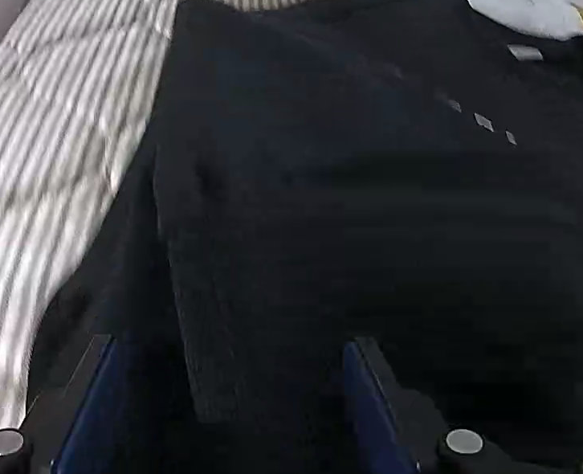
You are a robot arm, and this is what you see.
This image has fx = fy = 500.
What distance is the point at (38, 208) from the camera at?
=> about 21.8 cm
From the camera, how far is the point at (101, 95)?
=> about 27.2 cm
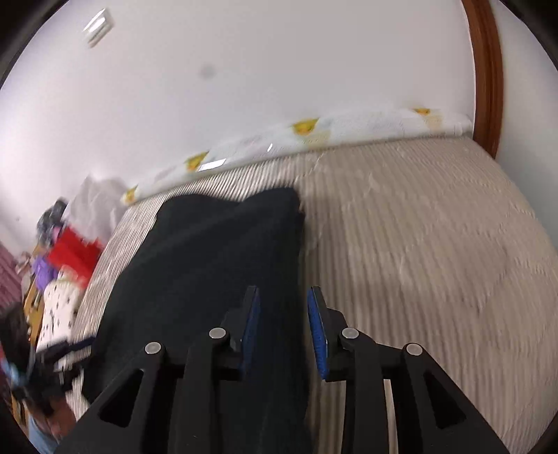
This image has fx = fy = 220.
What distance is the point at (362, 296) from the camera at?
=> about 19.3 cm
From the camera, how far is the point at (347, 350)?
=> about 7.1 cm
